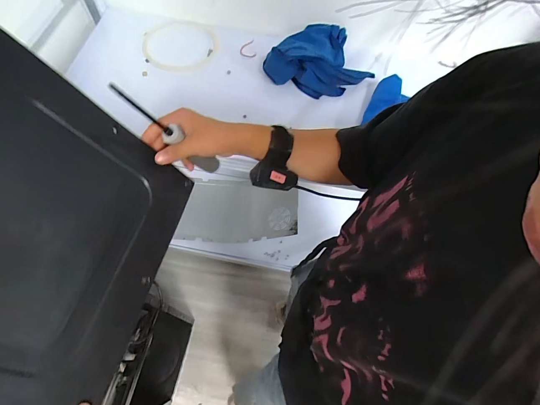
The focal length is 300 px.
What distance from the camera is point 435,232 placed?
0.26 meters

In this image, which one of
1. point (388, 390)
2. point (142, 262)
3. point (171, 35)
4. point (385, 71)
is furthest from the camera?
point (385, 71)

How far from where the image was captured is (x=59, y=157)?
1.076ft

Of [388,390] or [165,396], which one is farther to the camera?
[165,396]

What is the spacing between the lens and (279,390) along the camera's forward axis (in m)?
0.60

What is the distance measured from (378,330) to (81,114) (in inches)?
15.36

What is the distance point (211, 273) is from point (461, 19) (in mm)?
1257

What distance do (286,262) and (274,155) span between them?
96.7 cm

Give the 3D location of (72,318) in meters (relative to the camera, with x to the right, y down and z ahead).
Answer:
(-0.193, 0.113, 0.298)

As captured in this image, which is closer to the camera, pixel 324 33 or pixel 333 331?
pixel 333 331

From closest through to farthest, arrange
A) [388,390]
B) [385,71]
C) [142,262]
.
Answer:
[388,390], [142,262], [385,71]

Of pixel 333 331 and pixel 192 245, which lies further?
pixel 192 245

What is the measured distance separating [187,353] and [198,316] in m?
0.15

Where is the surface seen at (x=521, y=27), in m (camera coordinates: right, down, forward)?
(0.595, -0.412, 0.720)

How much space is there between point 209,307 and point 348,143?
44.39 inches

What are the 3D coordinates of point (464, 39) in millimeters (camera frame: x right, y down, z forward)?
(475, -397, 745)

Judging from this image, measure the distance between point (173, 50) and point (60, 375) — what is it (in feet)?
2.40

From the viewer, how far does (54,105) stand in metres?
0.33

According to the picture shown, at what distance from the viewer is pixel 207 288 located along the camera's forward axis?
1.38m

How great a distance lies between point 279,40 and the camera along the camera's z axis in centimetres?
80.0

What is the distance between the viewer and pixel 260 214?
1330 mm

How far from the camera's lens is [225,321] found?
1.32 meters

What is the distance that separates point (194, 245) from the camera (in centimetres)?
133.5
